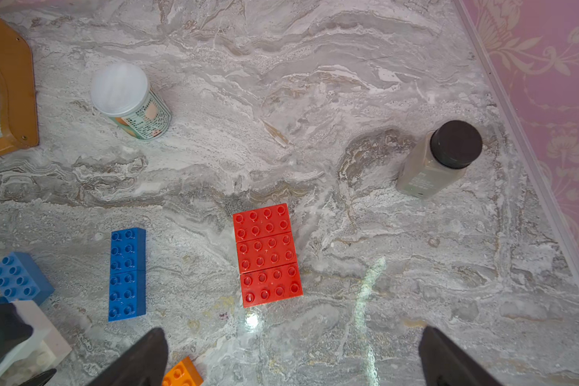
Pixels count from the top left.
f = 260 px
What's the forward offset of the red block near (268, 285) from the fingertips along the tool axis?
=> about 14.7 cm
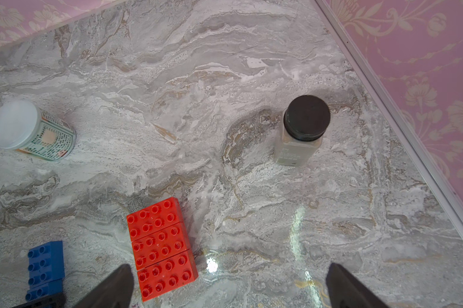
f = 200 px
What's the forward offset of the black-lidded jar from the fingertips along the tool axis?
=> about 12.7 cm
